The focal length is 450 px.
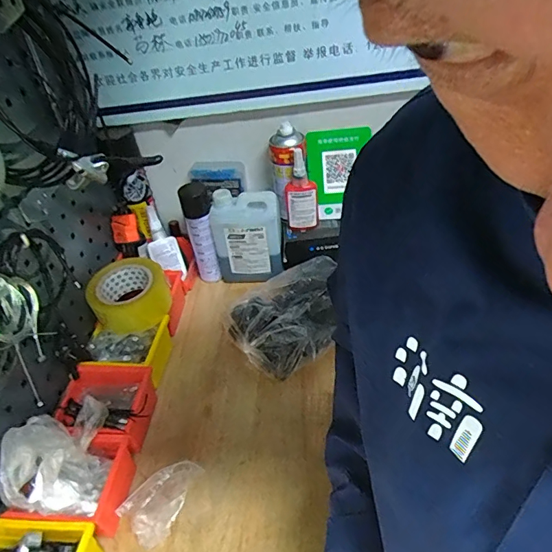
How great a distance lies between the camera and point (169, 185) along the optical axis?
2.846 ft

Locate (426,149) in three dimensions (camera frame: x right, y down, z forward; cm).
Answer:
(8.8, -7.4, 26.2)

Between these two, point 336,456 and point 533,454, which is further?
point 336,456

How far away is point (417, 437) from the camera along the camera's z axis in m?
0.251

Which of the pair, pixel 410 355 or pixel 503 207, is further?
pixel 410 355

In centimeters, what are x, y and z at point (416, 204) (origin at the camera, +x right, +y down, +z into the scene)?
(8.2, -4.1, 25.9)

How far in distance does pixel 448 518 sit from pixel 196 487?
418mm

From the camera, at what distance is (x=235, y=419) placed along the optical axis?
0.652 metres

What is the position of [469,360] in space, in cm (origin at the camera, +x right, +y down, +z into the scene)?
(9.9, 4.3, 22.7)

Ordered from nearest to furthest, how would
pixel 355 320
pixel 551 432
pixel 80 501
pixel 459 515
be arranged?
pixel 551 432 < pixel 459 515 < pixel 355 320 < pixel 80 501

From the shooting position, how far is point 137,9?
0.638m

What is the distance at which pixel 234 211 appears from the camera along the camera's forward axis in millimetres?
772

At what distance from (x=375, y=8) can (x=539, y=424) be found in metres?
0.633

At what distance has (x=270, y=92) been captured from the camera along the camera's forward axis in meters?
0.721

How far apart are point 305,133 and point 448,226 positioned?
56.2 centimetres

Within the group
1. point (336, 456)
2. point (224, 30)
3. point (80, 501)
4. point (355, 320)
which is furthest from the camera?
point (224, 30)

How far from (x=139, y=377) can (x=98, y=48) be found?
0.498m

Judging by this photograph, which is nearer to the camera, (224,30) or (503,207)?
(503,207)

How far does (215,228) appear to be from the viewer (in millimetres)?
792

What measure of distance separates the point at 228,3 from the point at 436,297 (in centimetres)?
58.2

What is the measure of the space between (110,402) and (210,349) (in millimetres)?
177

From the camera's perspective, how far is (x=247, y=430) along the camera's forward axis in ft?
2.087

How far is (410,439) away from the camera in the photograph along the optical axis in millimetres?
255
